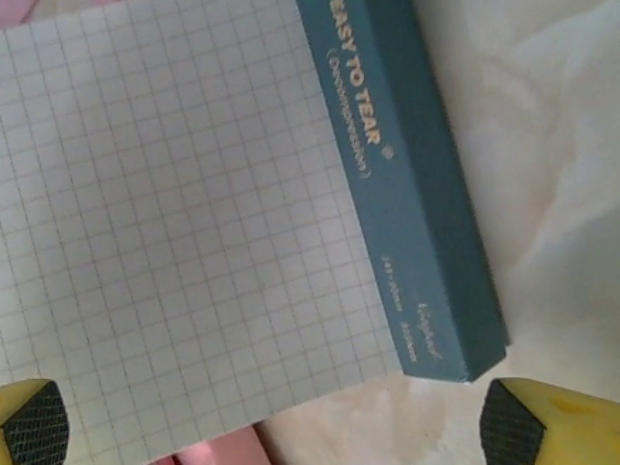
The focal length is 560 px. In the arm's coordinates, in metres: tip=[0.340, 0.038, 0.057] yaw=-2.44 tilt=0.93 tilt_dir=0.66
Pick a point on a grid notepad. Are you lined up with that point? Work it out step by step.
Grid notepad: at (96, 201)
Where the gripper would land if lowered vertically: (414, 328)
Offset right in the image ~ -0.050 m
Offset up in the image ~ 0.023 m
Image right, in the arm's axes = (cos(yaw), sin(yaw)) = (cos(-2.44), sin(-2.44)) = (-0.764, -0.645)
Image up, in the arm's axes = (-sin(yaw), cos(yaw)) = (0.645, -0.764)
Move = offset right * image right + offset up * image up = -0.050 * (-0.764, -0.645) + 0.023 * (0.645, -0.764) = (0.053, 0.015) m
Goal = tip + move = (0.340, 0.038) + (0.053, 0.015) = (0.393, 0.053) m
Distance to move = sqrt(0.053**2 + 0.015**2) = 0.055 m
Lined up (within 0.02 m)? 0.055 >= 0.02, so no
